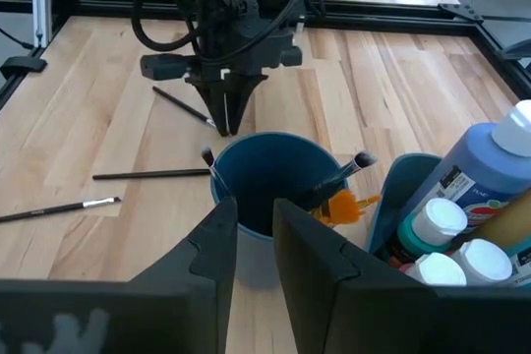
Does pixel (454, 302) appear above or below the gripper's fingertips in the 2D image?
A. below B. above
A. below
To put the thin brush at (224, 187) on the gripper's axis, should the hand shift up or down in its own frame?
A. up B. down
B. down
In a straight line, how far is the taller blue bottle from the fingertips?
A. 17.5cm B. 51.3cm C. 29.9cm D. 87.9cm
A. 17.5cm
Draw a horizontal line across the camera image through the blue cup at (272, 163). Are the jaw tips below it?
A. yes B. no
A. yes
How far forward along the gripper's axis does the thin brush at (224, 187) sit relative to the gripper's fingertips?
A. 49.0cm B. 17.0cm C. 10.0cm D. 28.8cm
C. 10.0cm
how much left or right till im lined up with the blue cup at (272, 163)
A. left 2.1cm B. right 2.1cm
B. right 2.1cm
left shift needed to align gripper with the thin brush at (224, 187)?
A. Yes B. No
A. Yes
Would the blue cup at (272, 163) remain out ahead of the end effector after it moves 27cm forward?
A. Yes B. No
B. No
